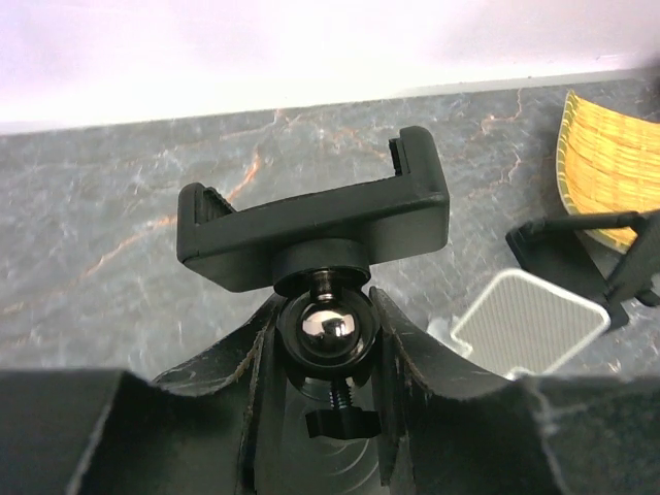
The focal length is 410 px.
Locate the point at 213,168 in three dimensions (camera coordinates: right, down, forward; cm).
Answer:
(-11.2, -7.4, 37.0)

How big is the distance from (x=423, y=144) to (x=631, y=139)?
1.577ft

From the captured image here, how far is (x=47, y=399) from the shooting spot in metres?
0.03

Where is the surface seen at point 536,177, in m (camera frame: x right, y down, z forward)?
(0.215, -0.076, 0.430)

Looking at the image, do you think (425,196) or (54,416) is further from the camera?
(425,196)

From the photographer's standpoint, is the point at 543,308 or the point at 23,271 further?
the point at 23,271

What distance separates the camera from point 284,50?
0.40m

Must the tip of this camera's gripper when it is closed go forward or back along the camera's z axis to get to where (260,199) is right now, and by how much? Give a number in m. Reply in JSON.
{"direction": "forward", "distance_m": 0.212}

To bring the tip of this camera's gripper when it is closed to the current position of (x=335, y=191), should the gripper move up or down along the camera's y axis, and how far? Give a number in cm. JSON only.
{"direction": "up", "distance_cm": 3.3}

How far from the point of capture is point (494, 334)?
0.24 metres

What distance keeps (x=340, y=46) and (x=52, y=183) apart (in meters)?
0.30

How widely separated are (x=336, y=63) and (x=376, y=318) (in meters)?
0.39

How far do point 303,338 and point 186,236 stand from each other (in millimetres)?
40

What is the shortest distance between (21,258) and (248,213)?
295 millimetres

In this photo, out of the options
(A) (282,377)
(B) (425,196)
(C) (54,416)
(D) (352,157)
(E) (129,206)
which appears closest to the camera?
(C) (54,416)

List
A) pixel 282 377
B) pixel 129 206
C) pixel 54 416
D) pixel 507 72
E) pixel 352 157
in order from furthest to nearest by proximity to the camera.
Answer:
pixel 507 72
pixel 352 157
pixel 129 206
pixel 282 377
pixel 54 416

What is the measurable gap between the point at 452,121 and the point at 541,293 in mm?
288

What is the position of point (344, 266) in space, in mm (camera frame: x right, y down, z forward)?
(2, 4, 102)

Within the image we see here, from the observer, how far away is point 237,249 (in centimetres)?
10.2

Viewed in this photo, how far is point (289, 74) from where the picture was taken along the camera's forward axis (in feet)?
1.40

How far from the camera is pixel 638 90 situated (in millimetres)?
543

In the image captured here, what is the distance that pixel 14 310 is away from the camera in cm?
28.4

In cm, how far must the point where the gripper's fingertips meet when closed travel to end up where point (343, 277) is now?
4.4

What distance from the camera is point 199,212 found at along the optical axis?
0.11 metres

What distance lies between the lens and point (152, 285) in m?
0.31

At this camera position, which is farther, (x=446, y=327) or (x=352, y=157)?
(x=352, y=157)

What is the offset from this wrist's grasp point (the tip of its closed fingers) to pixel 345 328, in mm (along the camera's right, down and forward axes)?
(4, 1, -48)
